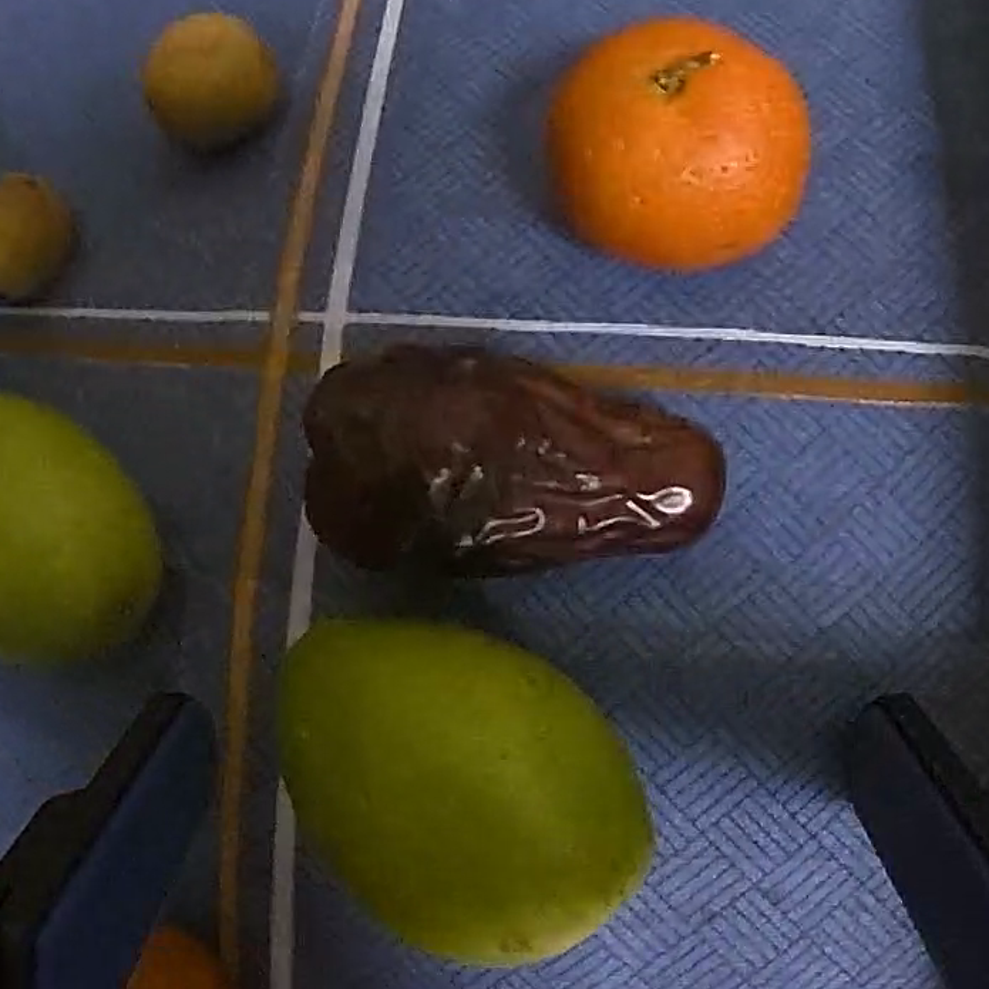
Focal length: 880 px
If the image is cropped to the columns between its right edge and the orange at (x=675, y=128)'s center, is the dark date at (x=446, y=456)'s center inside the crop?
No
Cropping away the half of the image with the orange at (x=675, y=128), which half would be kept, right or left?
Left
